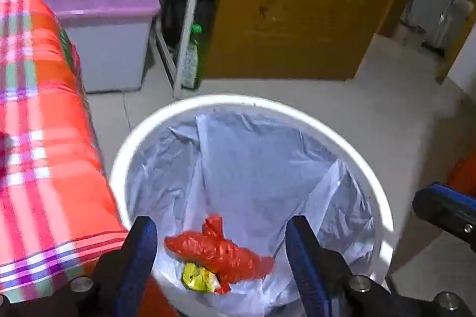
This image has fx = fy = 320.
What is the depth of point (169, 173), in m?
0.34
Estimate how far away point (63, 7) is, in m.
0.76
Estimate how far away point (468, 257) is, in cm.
49.7
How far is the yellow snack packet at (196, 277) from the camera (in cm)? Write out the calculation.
Real span ~ 4.8 cm
Edge pixels: (181, 272), (218, 286)
Span in the image = sqrt((218 - 181)**2 + (286 - 272)**2) = 40 px
Depth = focal length * real span / span in the image = 320 * 4.8 / 40 = 38.4 cm
